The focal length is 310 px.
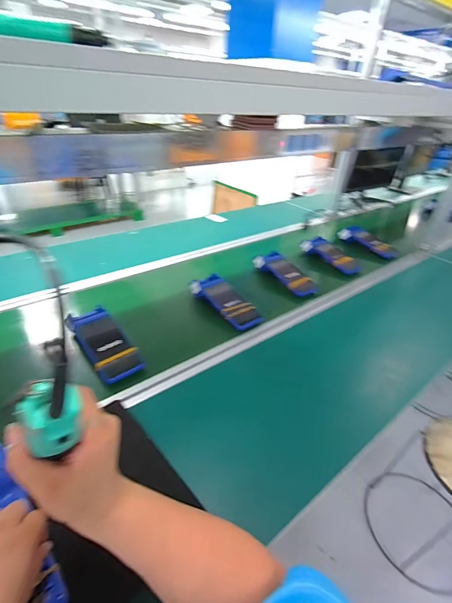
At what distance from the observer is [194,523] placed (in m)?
0.304

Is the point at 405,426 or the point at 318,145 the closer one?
the point at 318,145

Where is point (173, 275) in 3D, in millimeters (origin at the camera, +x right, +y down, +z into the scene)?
(-167, -82, 983)

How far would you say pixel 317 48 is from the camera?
208.9 centimetres

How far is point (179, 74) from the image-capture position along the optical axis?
115.3cm

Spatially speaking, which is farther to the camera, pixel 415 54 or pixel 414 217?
pixel 414 217

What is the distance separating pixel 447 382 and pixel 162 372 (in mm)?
1625

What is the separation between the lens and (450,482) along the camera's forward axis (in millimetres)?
783

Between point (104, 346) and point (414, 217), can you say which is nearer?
point (104, 346)

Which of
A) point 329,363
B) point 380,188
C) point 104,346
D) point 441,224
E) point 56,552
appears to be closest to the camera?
point 56,552

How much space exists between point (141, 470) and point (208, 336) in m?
0.372

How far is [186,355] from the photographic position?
702 mm

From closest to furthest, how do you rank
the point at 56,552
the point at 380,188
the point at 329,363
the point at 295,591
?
the point at 295,591 → the point at 56,552 → the point at 329,363 → the point at 380,188

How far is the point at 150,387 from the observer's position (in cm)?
59.5

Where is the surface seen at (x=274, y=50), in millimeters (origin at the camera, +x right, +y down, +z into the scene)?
(335, -1736, 2133)

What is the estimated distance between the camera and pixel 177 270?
1002mm

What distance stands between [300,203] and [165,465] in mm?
1415

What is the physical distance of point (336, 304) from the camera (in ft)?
2.688

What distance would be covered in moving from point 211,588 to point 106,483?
13.5 centimetres

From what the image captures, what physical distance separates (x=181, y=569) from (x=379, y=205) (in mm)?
1793

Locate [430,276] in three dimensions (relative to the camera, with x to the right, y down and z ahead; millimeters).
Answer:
(668, -81, 1007)

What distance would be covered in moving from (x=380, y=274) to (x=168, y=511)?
918 millimetres

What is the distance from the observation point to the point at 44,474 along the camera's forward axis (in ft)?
0.801
